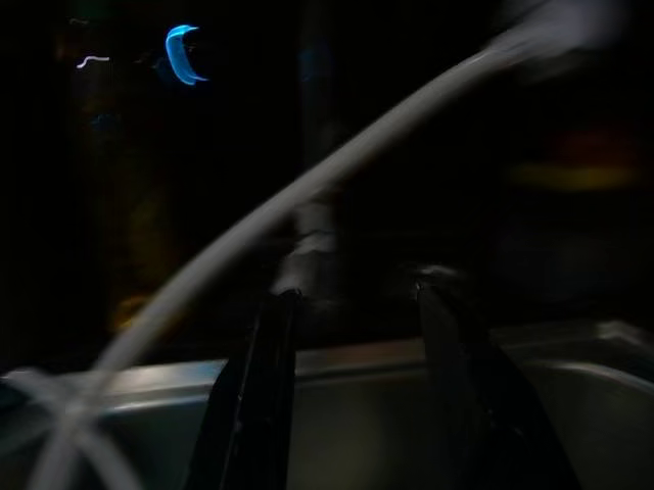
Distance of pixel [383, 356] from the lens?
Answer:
Around 35.4cm.
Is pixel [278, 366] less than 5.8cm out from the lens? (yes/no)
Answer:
No.
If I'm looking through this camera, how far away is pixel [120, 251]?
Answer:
Around 33.2cm.
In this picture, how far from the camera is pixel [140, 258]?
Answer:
Around 33.6cm.
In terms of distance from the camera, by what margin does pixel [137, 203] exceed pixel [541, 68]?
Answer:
Around 8.4cm.
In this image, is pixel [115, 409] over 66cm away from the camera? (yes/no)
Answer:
No.
